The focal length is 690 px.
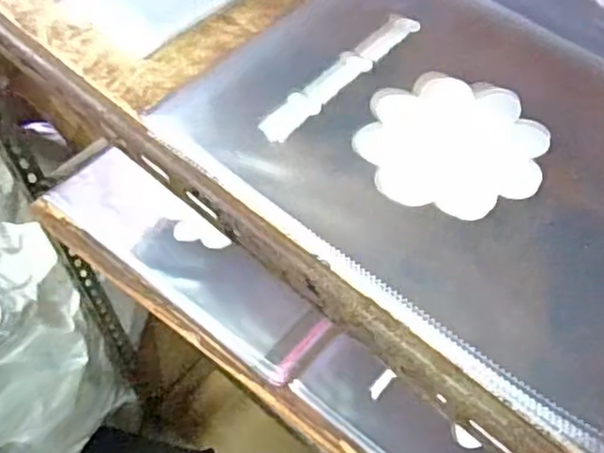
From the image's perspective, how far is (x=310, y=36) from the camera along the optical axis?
1.765ft

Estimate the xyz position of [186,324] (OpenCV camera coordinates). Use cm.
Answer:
(-12.4, 10.7, 77.2)

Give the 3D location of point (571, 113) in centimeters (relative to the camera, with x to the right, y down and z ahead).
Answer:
(18.6, -7.9, 46.4)

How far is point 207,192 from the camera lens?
47.8 centimetres

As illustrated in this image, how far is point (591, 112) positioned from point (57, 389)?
91.4cm

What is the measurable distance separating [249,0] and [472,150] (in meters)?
0.233

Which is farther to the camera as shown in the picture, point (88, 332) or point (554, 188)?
point (88, 332)

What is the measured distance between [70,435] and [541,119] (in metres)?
0.981

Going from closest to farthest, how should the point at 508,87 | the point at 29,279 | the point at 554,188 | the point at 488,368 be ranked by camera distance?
the point at 488,368 → the point at 554,188 → the point at 508,87 → the point at 29,279

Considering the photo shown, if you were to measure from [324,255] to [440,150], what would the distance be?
11.0 centimetres

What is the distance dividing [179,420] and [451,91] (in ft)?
3.677

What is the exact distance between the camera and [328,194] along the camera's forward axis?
0.451 meters

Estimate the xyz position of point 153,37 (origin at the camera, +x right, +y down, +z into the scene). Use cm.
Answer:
(-11.1, -14.4, 55.8)

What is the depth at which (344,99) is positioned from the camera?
1.638 ft

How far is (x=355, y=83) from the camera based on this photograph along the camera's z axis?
50.6 centimetres

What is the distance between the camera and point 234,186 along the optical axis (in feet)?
1.522

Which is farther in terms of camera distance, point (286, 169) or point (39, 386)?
point (39, 386)

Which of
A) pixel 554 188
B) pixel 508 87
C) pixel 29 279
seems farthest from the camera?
pixel 29 279

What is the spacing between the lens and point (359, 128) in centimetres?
48.2

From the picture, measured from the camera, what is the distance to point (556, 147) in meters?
0.451

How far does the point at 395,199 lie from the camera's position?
0.444 metres

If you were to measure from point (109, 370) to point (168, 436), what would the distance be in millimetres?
313

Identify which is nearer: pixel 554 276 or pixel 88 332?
pixel 554 276
